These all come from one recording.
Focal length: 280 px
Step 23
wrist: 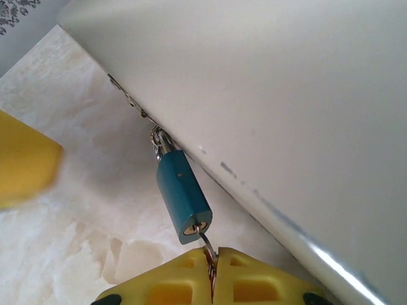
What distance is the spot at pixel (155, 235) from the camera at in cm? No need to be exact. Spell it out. fifteen centimetres
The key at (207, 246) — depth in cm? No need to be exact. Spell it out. nine centimetres
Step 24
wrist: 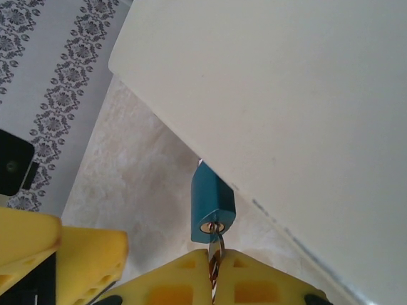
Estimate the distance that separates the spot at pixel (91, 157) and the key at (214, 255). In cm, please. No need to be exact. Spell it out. forty-nine centimetres
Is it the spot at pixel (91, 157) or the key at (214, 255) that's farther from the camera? the spot at pixel (91, 157)
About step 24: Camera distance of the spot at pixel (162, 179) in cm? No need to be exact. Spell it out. twenty-six centimetres
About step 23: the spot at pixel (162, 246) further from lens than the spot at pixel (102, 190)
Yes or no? no
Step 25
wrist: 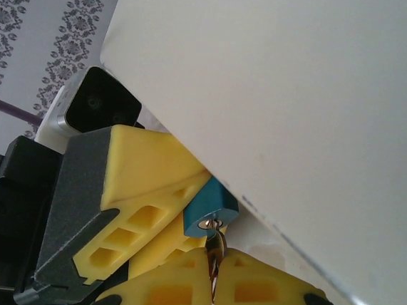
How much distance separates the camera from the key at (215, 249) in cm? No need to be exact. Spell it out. nine centimetres
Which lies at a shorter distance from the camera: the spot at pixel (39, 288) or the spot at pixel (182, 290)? the spot at pixel (182, 290)
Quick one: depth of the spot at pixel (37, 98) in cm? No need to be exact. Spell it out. fifty-nine centimetres
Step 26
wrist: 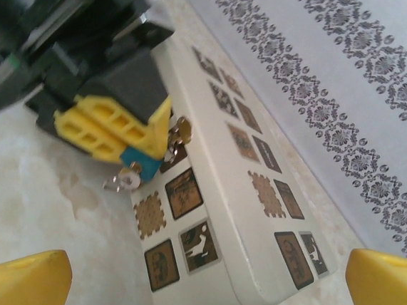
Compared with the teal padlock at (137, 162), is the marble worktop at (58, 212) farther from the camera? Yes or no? yes
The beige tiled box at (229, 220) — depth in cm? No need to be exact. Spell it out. seventeen centimetres
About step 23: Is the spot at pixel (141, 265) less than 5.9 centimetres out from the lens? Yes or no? no
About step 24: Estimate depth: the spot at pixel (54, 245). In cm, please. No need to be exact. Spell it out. twelve centimetres
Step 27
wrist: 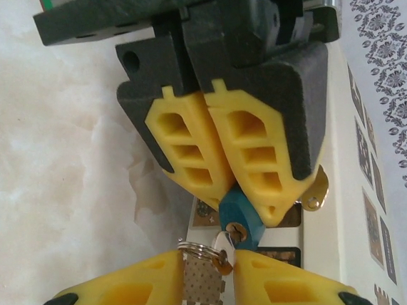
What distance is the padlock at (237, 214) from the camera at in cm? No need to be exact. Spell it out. ten centimetres
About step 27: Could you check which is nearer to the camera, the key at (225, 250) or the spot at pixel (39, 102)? the key at (225, 250)
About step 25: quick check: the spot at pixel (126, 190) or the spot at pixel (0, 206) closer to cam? the spot at pixel (126, 190)
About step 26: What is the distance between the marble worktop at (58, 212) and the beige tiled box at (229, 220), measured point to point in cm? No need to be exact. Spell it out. fifteen centimetres
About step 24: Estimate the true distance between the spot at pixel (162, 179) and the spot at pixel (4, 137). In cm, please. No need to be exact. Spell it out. twelve centimetres
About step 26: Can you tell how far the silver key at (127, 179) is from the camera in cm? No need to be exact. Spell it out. seventeen centimetres
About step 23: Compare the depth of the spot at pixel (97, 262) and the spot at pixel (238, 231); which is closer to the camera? the spot at pixel (238, 231)
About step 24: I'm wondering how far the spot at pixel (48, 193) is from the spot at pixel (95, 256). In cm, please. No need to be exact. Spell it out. fifty-one centimetres
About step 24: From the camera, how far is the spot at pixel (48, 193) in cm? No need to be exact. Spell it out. sixty-one centimetres
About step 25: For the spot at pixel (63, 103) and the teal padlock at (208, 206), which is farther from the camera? the spot at pixel (63, 103)
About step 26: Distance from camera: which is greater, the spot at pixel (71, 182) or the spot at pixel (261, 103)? the spot at pixel (261, 103)
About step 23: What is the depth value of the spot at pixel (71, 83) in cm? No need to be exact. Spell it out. thirty-three centimetres
